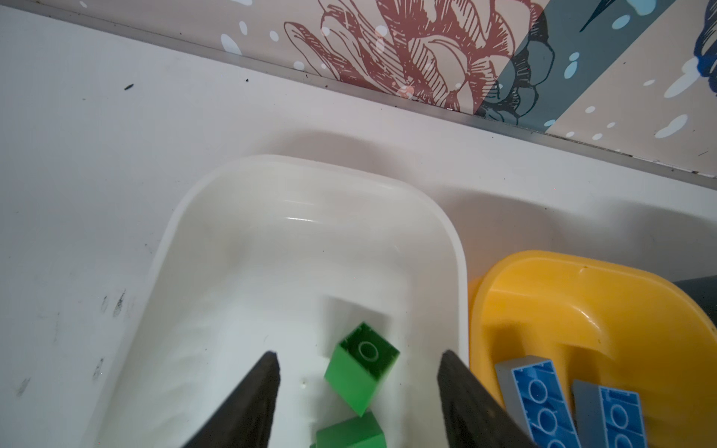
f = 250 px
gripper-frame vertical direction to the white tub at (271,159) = up
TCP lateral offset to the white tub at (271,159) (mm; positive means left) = 49
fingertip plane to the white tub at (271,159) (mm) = 89
